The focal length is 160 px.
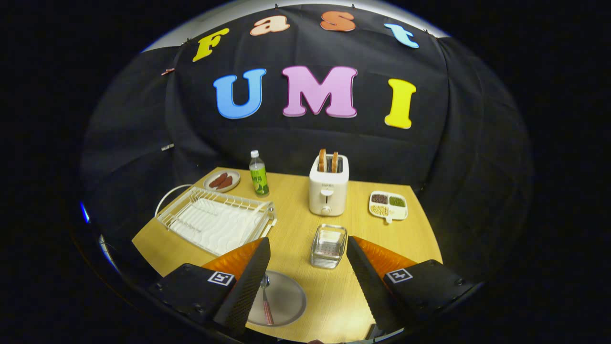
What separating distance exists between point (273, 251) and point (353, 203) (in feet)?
1.116

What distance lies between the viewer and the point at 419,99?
21.47 inches

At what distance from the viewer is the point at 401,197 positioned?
53.3 centimetres

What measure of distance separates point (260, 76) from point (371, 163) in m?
0.771

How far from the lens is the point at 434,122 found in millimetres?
592

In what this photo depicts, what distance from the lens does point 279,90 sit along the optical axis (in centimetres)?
62.2

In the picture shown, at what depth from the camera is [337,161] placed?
564 millimetres

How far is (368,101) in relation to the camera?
608 mm

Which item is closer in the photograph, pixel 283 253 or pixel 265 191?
pixel 283 253

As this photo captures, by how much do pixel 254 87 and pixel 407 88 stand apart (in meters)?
0.760

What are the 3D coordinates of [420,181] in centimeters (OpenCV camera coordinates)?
(70.4, 2.2, 81.4)

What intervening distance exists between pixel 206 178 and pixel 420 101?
3.999 feet

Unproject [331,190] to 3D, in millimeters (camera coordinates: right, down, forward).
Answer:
(64, 42, 450)

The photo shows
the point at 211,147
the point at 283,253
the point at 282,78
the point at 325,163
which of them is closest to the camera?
the point at 283,253

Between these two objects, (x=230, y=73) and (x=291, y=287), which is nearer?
(x=291, y=287)

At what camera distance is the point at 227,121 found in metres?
0.737

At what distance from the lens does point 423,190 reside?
2.751ft

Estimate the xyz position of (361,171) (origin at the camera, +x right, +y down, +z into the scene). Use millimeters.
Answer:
(283, -41, 824)

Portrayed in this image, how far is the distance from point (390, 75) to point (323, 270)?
91.0 centimetres

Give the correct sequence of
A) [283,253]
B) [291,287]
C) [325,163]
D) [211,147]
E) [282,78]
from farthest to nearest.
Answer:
[211,147] → [282,78] → [325,163] → [283,253] → [291,287]

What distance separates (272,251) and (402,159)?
2.618 ft

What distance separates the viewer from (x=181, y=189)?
88.9 centimetres

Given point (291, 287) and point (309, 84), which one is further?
point (309, 84)
